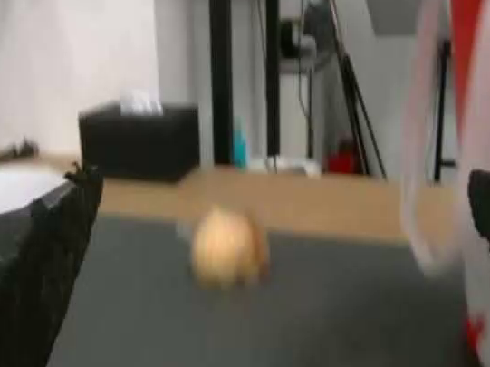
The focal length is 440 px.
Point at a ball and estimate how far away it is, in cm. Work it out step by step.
Position in the image: (227, 247)
Opposite edges: (191, 247), (267, 247)
Apparent size = 267 - 191 = 76 px
Physical size: about 9.0 cm
Distance = focal length * physical size / apparent size = 440 * 9.0 / 76 = 52.1 cm
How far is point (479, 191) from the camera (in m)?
0.121
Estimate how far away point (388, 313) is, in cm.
45.7
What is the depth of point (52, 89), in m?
0.995
